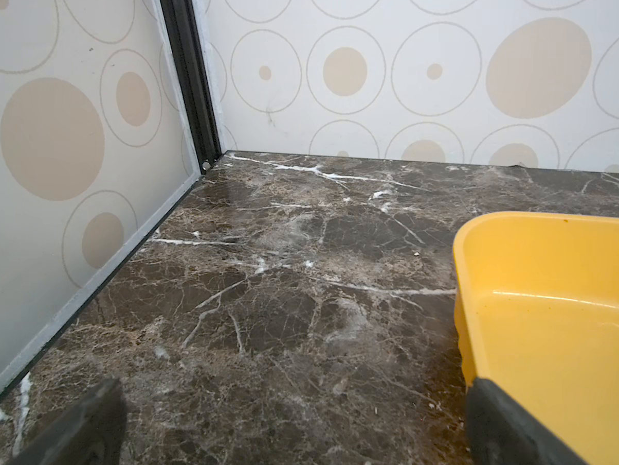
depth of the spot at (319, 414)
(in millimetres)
About 214 mm.

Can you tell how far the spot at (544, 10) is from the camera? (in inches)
About 14.4 in.

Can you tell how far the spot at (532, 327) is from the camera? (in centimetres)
About 24.6 cm.

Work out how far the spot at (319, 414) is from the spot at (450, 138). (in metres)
About 0.377 m.

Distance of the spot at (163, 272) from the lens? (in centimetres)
About 31.0 cm.

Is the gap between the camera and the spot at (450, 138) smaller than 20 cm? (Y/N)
N.

